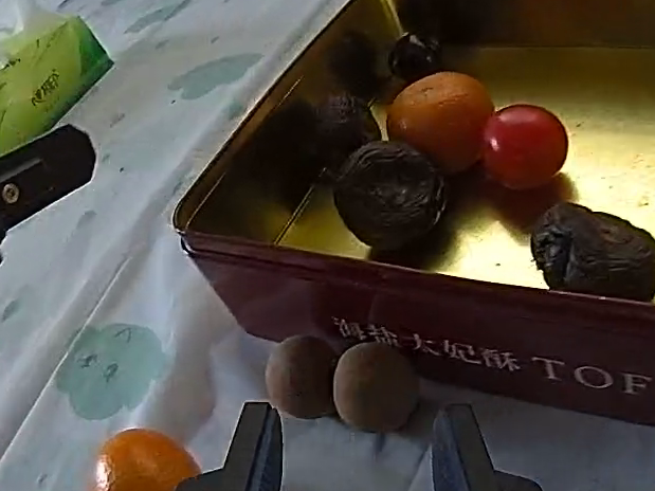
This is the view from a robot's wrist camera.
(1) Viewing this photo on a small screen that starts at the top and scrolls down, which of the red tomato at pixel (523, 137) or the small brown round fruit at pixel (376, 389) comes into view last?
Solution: the small brown round fruit
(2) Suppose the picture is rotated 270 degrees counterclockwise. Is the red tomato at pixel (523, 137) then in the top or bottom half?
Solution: bottom
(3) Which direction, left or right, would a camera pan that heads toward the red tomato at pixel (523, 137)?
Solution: right
